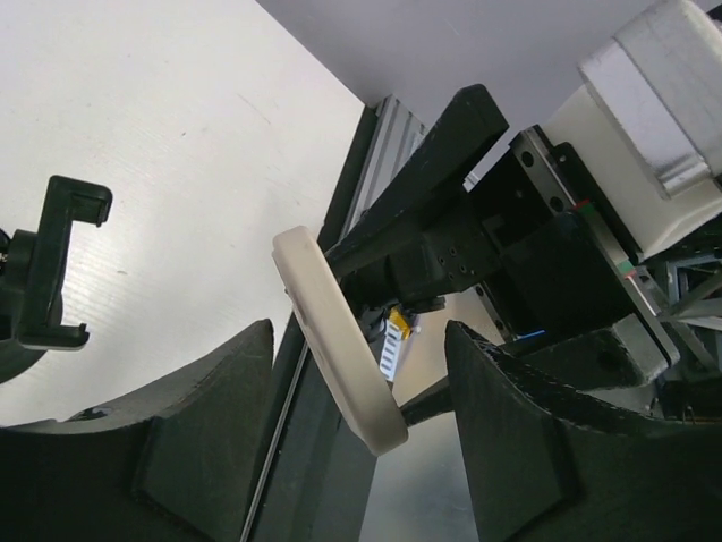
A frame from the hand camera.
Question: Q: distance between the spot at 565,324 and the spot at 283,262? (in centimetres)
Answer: Approx. 11.5 cm.

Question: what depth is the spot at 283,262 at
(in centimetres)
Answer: Approx. 13.1 cm.

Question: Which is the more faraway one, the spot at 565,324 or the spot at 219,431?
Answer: The spot at 565,324.

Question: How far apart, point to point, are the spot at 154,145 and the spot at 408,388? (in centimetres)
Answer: Approx. 40.6 cm.

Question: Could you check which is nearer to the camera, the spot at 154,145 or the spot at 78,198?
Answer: The spot at 78,198.

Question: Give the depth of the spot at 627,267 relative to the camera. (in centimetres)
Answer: Approx. 14.8 cm.

